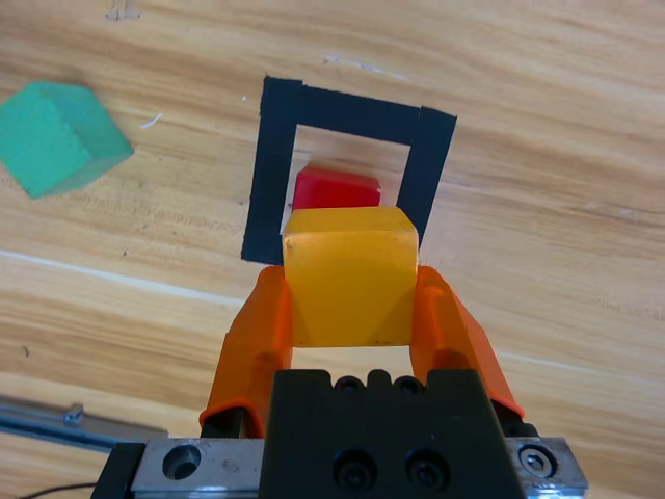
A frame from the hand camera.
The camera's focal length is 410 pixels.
Operator: Along the viewing direction, how far away is the red cube @ x=335, y=189 (mm)? No need to be exact.
Robot: The camera depth at the red cube @ x=335, y=189 is 187 mm.
Operator: Along the viewing direction, how far away is the metal rail @ x=62, y=421 (mm)? No need to be exact.
Robot: The camera depth at the metal rail @ x=62, y=421 is 281 mm.
Operator: Along the viewing direction, how far away is the yellow cube @ x=350, y=272 (mm)? No need to be exact.
Robot: The camera depth at the yellow cube @ x=350, y=272 is 126 mm.
